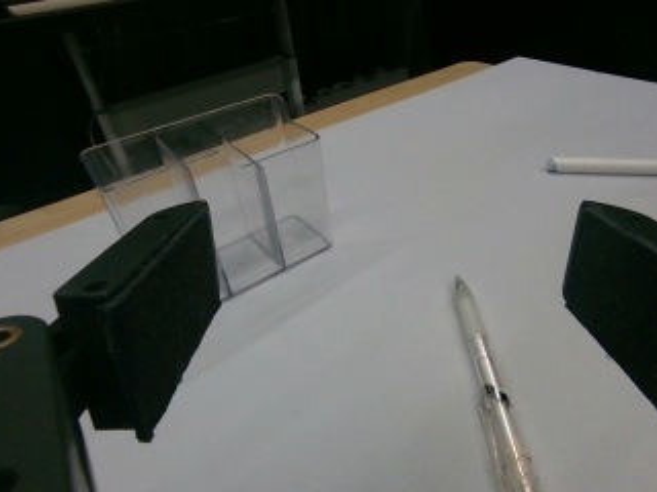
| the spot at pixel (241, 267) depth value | 30 centimetres |
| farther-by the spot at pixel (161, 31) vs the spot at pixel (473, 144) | 128 centimetres |
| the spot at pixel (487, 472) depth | 19 centimetres |
